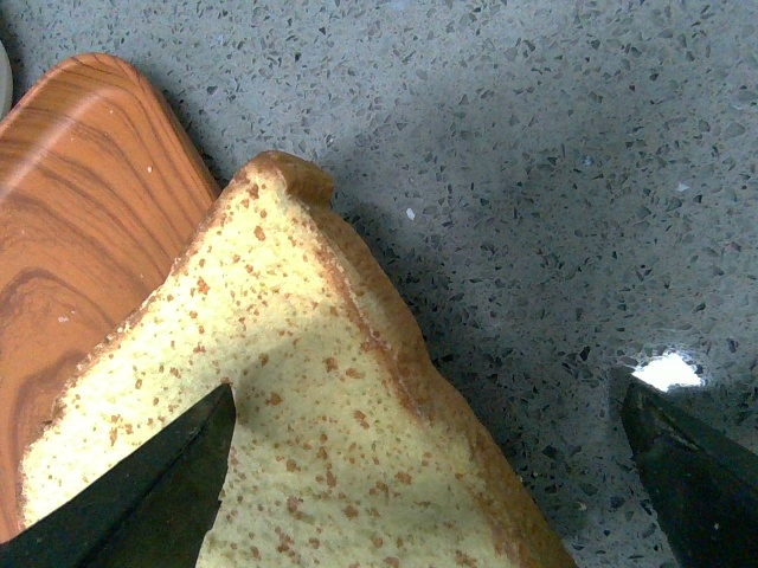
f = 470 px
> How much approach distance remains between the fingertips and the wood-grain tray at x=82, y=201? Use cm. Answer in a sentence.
Measured along the approach axis, the fingertips are short of the wood-grain tray at x=82, y=201 by 8 centimetres.
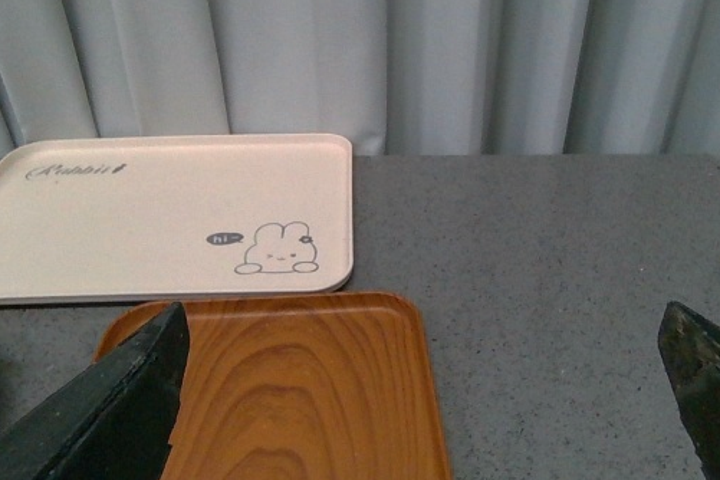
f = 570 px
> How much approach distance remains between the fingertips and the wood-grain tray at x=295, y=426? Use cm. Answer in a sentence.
Measured along the approach axis, the fingertips are short of the wood-grain tray at x=295, y=426 by 15 centimetres.
